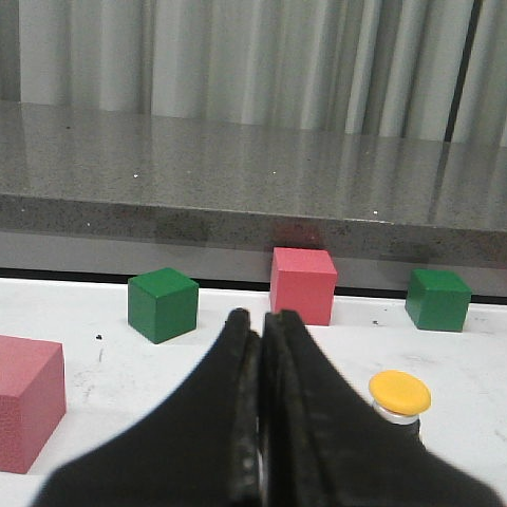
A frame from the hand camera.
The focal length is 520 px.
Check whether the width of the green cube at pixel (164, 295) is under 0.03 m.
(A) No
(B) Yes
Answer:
A
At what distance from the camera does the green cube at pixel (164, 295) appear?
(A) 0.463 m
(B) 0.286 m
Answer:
A
